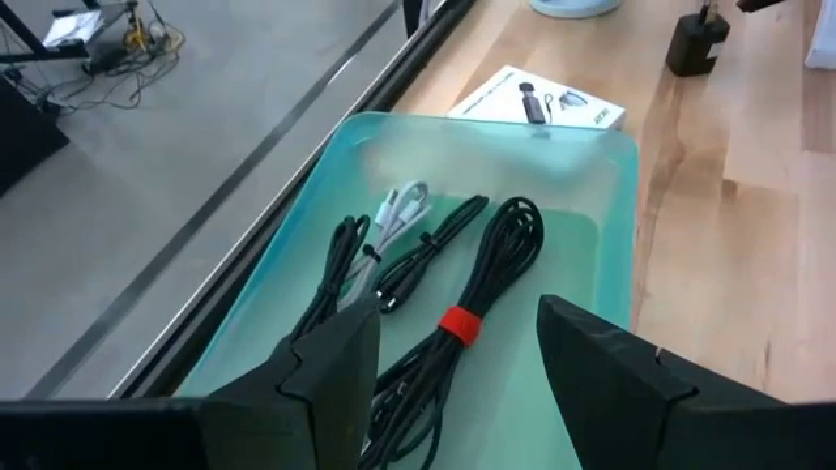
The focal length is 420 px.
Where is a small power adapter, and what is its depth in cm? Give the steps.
Pixel: (700, 33)
Edge pixels: (676, 28), (720, 48)
Size in pixels = √((720 − 676)² + (48 − 28)²) = 48 px
Actual size ≈ 3.9 cm
Distance = focal length × actual size ÷ size in pixels = 420 × 3.9 ÷ 48 = 34.1 cm
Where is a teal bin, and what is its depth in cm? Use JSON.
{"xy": [567, 167], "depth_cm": 28.1}
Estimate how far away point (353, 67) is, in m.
2.20
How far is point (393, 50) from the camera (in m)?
2.25
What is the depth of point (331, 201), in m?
0.28
